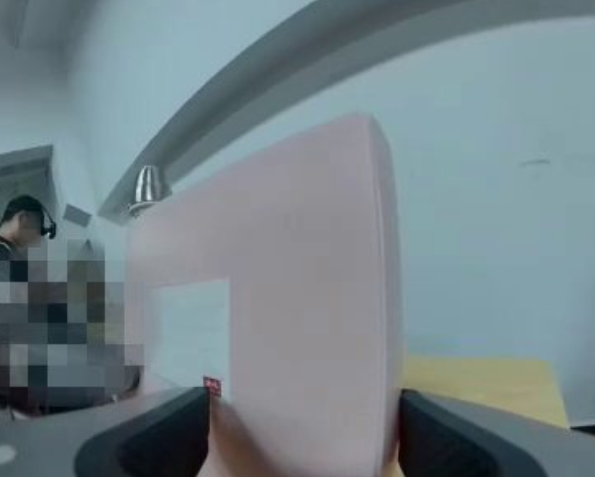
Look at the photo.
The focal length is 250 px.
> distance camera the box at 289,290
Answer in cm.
Approx. 7.6 cm.
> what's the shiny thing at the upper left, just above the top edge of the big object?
It's a silver, metallic-looking object shaped like a tapered cup.
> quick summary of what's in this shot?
A wide-angle view from a gripper with two dark fingers around a large boxy object, with a pale wall behind it and a partly pixelated person off to the left.
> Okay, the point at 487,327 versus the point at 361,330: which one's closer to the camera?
The point at 361,330.
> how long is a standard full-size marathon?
A marathon is about 42.195 km, or roughly 26.2 miles.
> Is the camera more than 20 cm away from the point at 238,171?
No.
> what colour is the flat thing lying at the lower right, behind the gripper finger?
It's yellow.
